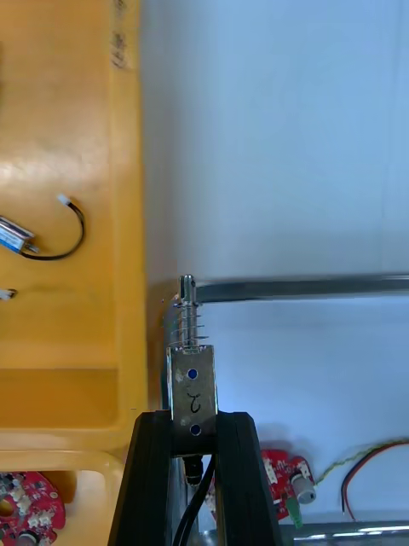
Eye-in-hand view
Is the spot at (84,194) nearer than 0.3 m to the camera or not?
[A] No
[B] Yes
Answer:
B
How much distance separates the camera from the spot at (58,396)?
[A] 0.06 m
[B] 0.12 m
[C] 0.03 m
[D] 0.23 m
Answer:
D
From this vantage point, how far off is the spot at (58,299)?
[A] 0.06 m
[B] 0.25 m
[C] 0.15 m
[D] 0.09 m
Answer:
B
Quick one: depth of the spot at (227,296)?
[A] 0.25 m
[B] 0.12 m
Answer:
A
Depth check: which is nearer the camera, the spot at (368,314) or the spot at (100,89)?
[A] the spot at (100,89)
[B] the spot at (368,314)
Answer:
A
